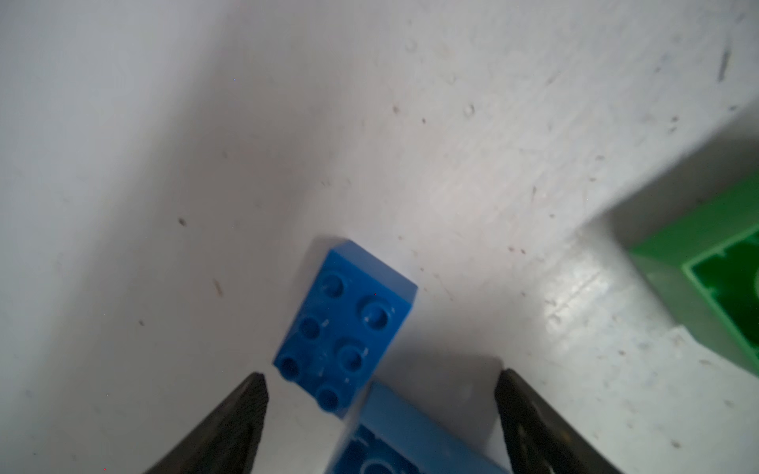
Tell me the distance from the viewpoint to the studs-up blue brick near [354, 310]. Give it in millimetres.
86 millimetres.
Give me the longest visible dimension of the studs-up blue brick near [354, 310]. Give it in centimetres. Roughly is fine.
5 centimetres.
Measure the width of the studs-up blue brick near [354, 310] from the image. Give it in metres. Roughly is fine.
0.03 metres.
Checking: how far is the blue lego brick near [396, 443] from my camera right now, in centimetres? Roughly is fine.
9 centimetres.
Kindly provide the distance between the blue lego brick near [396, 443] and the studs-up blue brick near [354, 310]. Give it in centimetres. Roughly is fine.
4 centimetres.
